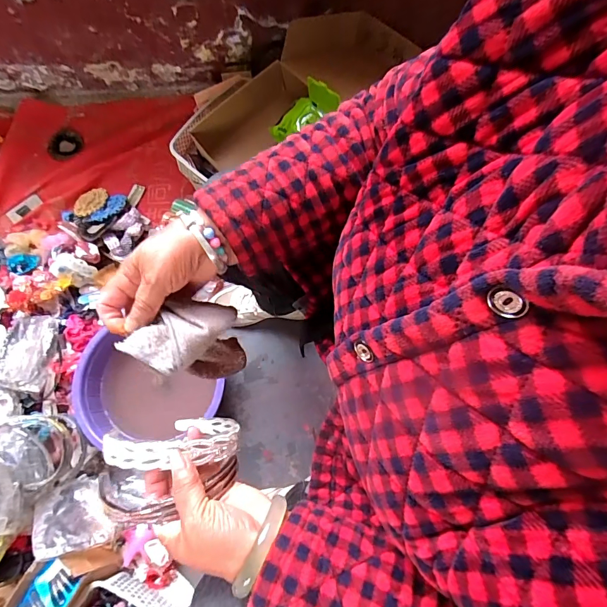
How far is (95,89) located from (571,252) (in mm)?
1363

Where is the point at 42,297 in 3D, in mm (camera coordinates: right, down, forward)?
(-568, -13, 822)

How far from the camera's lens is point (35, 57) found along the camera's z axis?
1035mm

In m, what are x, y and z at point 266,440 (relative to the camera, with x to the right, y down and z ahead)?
(-0.079, 0.293, 0.806)

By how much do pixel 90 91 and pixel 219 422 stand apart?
117.0 cm

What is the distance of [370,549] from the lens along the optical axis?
11.45 inches

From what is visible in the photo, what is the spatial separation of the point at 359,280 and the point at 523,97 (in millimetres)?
141

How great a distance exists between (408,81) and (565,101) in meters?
0.144

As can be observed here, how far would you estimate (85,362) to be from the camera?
0.782 meters

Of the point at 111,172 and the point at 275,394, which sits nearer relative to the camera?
the point at 275,394

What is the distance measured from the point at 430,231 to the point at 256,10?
98.7 cm

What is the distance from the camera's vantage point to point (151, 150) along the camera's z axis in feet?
3.424

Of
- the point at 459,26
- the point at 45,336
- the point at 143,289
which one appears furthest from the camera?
the point at 45,336

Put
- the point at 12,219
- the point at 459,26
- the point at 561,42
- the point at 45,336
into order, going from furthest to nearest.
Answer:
the point at 12,219, the point at 45,336, the point at 459,26, the point at 561,42

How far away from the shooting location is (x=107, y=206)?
0.964 metres

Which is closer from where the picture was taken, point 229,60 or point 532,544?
point 532,544

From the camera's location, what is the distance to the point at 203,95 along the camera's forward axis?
3.169 ft

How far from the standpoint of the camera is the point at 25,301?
2.709ft

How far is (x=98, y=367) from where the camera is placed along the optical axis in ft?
2.672

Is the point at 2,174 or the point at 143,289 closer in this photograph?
the point at 143,289

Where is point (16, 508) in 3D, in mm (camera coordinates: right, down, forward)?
(-516, 368, 678)

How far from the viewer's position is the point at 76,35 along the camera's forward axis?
0.984 meters

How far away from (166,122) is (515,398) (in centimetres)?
118.8
